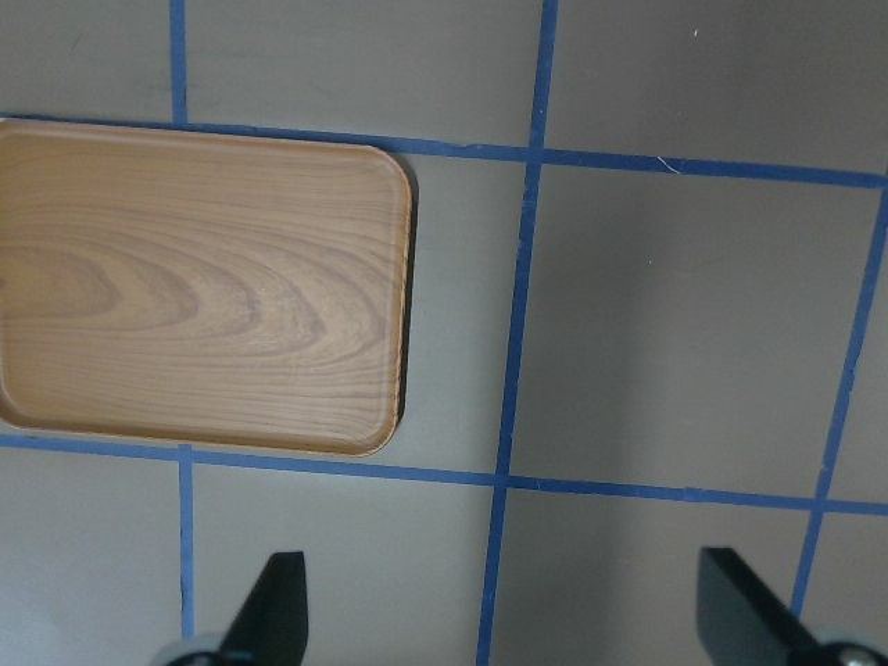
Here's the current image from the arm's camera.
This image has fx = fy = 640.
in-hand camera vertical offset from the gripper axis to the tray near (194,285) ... 5.9 cm up
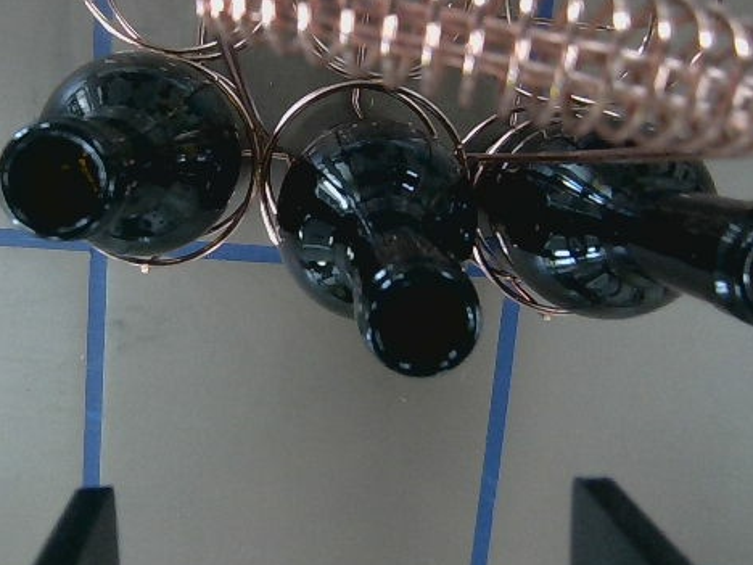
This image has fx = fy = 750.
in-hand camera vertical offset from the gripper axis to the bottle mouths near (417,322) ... 3.4 cm up
